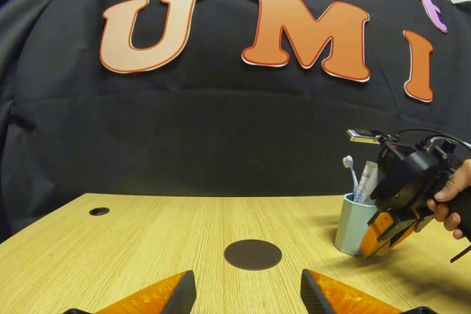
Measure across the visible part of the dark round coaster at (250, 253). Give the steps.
Physical span ≈ 9.8 cm
Edge pixels: (224, 255), (281, 255)
Span in the image = 281 − 224 = 57 px
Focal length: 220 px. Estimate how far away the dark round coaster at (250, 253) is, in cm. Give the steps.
Distance = focal length × physical span ÷ span in the image = 220 × 9.8 ÷ 57 = 37.8 cm
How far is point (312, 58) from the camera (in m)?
0.492
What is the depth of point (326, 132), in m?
0.590
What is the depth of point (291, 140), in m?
0.590
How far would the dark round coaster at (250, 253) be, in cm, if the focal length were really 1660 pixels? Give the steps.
Distance = focal length × physical span ÷ span in the image = 1660 × 9.8 ÷ 57 = 285.4 cm
